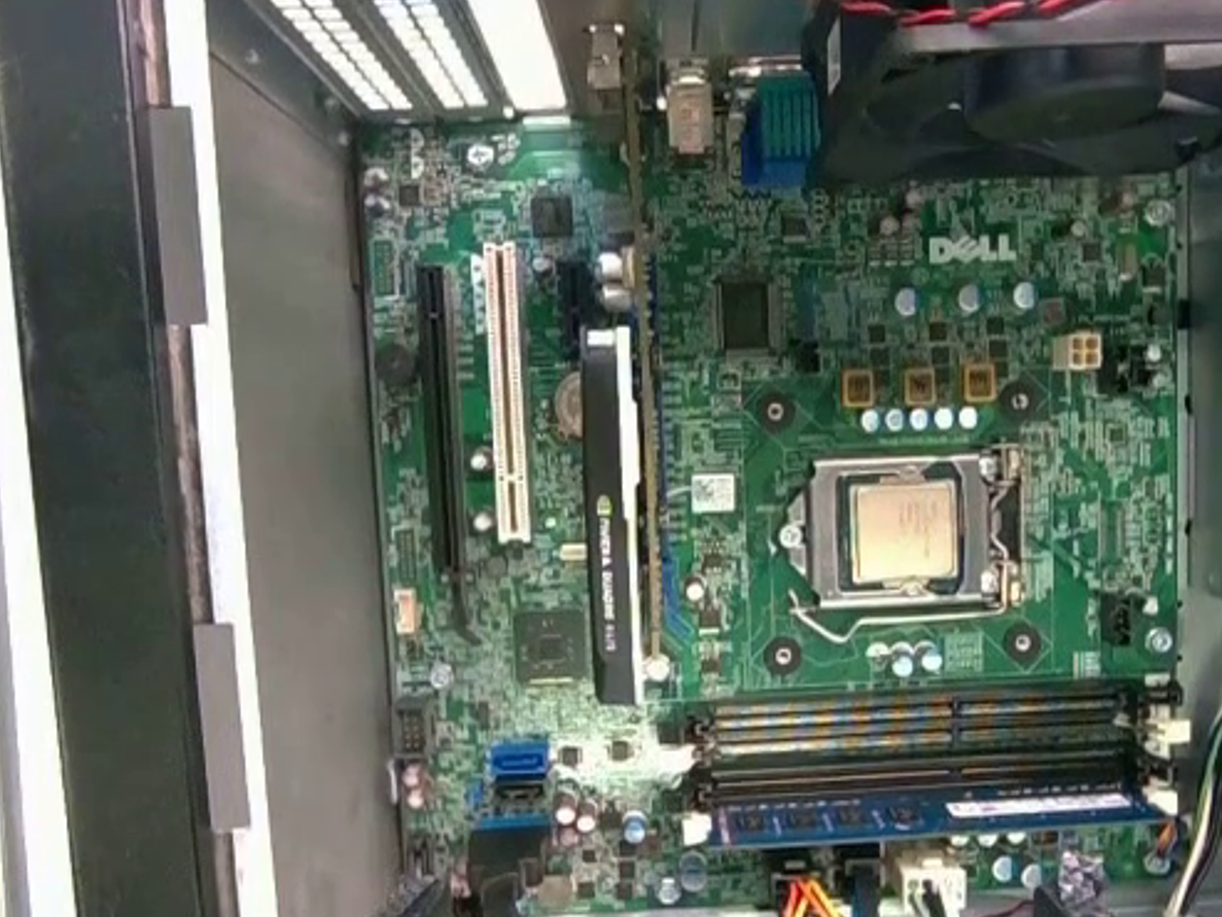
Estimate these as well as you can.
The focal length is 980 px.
The real width of the processor socket near (893, 534) is roughly 1.8 inches.
A ruler laid along the processor socket near (893, 534) would read about 2.8 inches.
The scene depth at the processor socket near (893, 534) is 11.7 inches.
